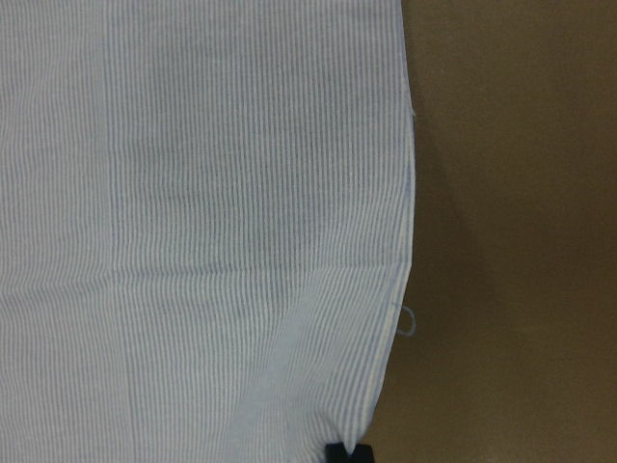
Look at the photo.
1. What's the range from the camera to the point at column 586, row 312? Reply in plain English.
0.204 meters.
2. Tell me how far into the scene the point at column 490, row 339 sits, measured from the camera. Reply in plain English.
Its depth is about 0.210 meters.
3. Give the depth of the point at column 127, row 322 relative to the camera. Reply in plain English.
Estimated at 0.229 meters.
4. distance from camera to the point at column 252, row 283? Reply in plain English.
The depth is 0.221 meters.
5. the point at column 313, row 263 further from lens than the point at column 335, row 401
Yes
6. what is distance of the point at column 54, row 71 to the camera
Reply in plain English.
The depth is 0.234 meters.
